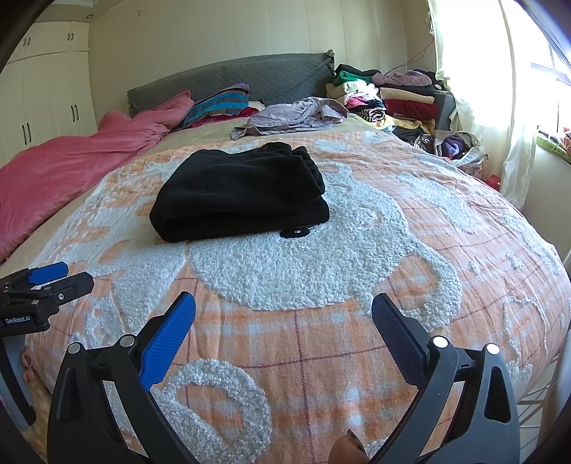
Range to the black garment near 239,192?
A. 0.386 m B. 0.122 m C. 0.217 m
C. 0.217 m
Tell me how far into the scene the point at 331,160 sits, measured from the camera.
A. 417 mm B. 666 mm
A. 417 mm
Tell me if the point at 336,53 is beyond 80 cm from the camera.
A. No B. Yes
B. Yes
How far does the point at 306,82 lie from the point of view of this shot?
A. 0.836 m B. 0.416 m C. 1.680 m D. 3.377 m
C. 1.680 m
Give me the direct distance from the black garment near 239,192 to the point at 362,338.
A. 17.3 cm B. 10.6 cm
A. 17.3 cm
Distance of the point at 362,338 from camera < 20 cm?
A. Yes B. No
A. Yes
